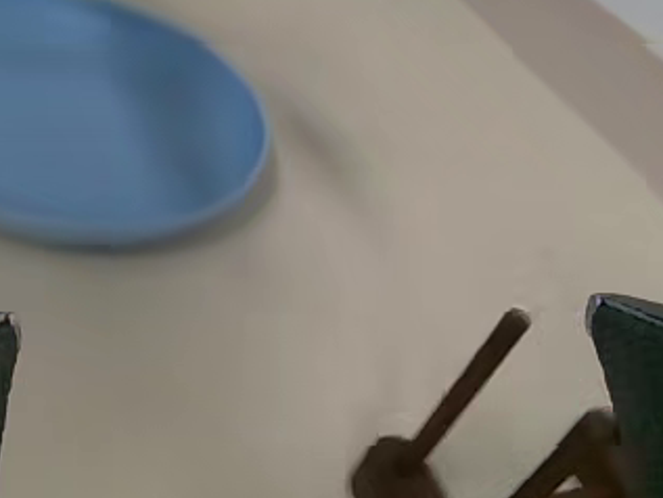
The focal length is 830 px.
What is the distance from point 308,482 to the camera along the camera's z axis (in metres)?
0.278

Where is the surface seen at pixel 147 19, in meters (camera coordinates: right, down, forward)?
(-0.096, -0.119, 0.422)

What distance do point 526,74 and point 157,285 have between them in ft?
1.307

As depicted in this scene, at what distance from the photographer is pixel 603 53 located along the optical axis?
2.381 ft

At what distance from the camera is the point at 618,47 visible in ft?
2.442

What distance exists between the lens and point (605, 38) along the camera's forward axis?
74.7cm

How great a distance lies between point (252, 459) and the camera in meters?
0.276

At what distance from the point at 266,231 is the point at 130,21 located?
0.468 feet

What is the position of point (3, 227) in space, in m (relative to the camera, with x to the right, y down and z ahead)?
(-0.124, -0.008, 0.298)

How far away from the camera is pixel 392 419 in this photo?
0.314 metres

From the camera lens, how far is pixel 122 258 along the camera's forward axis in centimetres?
32.2

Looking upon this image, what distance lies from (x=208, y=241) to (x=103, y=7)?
157 mm

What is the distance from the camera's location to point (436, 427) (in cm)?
27.1

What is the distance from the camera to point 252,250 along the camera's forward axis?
358mm

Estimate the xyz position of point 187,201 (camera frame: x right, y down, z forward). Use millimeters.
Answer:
(-63, -20, 353)
